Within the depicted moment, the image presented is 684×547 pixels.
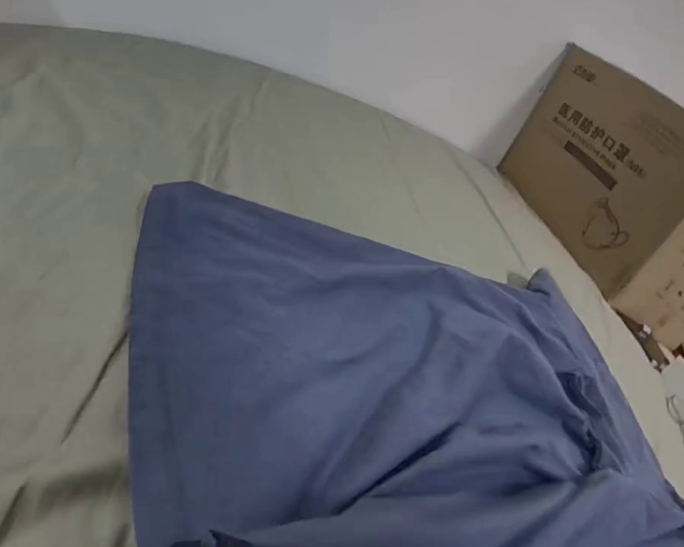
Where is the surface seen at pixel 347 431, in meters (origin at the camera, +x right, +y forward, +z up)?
(0.006, 0.241, -0.090)

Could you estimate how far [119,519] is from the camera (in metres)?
0.15

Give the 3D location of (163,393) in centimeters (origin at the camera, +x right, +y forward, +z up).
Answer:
(-9.2, 20.6, -6.2)

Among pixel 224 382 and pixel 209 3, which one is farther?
pixel 209 3

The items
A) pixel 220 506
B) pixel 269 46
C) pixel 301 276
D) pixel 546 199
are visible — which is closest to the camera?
pixel 220 506

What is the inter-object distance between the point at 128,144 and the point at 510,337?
41.0cm

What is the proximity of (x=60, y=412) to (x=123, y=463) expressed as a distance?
0.04m

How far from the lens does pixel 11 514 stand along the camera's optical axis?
0.12m

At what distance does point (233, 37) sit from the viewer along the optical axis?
3.093 ft

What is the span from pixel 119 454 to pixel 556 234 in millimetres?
1181

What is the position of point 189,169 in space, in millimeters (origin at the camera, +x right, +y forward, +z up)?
(-144, 405, 107)

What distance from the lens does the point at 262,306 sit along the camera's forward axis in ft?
0.95

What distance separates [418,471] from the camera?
233mm

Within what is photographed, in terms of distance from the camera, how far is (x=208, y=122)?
529mm

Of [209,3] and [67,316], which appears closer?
[67,316]

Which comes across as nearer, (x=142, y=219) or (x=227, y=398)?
(x=227, y=398)

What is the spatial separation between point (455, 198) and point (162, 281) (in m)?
0.60

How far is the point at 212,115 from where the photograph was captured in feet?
1.83

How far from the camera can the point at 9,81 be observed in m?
0.43

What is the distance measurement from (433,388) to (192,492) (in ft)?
0.61

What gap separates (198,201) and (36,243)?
14.5 cm

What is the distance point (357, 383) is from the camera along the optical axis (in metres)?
0.28

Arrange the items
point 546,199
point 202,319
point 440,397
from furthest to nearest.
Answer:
point 546,199 → point 440,397 → point 202,319
